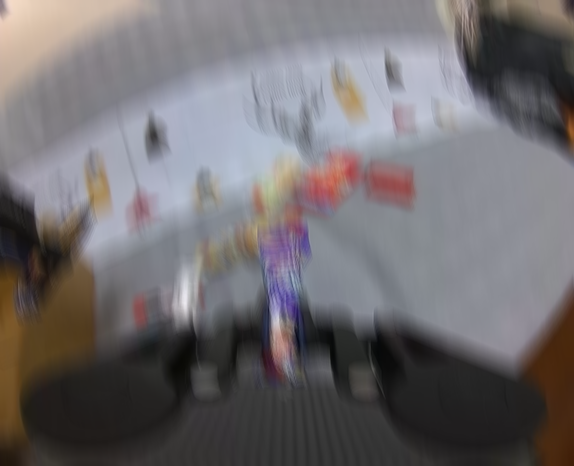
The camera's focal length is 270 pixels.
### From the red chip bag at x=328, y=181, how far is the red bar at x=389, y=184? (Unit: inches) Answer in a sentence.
A straight line from the red chip bag at x=328, y=181 to the red bar at x=389, y=184 would be 4.0 inches long.

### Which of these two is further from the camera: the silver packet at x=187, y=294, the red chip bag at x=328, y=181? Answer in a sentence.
In terms of distance to the camera, between the silver packet at x=187, y=294 and the red chip bag at x=328, y=181 the larger belongs to the red chip bag.

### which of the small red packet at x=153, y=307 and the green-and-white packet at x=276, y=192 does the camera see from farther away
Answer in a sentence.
Depth comparison of the small red packet at x=153, y=307 and the green-and-white packet at x=276, y=192: the farther is the green-and-white packet.

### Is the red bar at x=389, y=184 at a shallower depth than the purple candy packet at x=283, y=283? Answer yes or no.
no

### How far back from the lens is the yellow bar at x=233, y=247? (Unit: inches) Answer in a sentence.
From the lens, the yellow bar at x=233, y=247 is about 13.1 inches away.

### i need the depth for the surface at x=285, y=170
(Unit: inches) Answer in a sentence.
The surface at x=285, y=170 appears at a camera distance of 17.4 inches.

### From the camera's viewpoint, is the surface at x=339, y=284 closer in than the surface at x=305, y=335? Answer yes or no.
no

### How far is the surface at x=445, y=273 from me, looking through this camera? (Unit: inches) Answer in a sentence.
In camera coordinates, the surface at x=445, y=273 has a depth of 10.8 inches.

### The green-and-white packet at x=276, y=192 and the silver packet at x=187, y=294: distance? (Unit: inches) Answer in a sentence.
The distance of the green-and-white packet at x=276, y=192 from the silver packet at x=187, y=294 is about 8.0 inches.

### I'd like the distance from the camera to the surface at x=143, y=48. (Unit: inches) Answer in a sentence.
The camera is separated from the surface at x=143, y=48 by 17.0 inches.

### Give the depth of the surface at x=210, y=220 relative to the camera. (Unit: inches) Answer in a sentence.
Along the camera's viewing axis, the surface at x=210, y=220 is 16.7 inches out.

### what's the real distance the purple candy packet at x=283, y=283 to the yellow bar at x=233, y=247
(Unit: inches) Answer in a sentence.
The real-world distance between the purple candy packet at x=283, y=283 and the yellow bar at x=233, y=247 is approximately 8.2 inches.

